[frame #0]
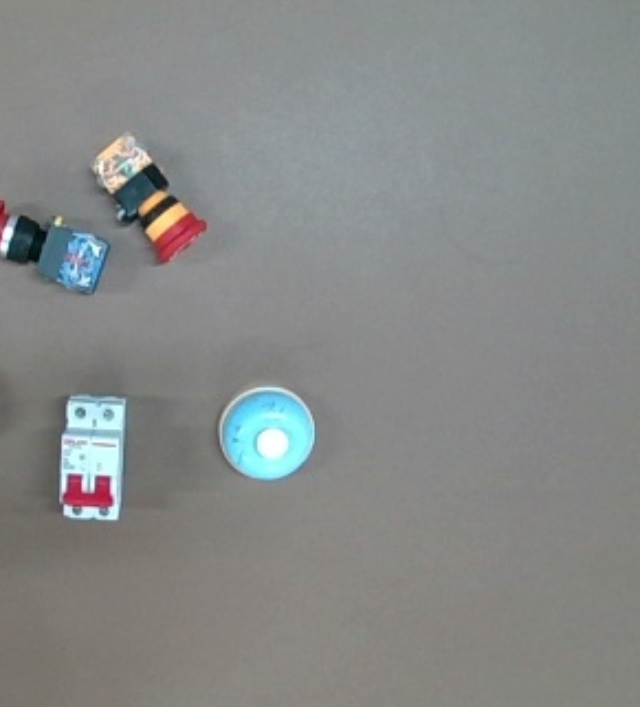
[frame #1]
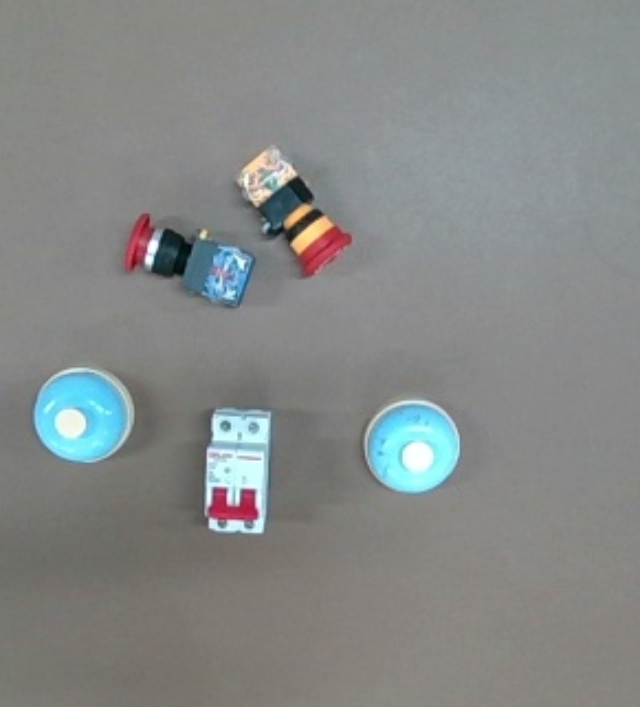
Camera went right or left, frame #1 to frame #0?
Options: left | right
right
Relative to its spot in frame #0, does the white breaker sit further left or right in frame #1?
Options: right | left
right
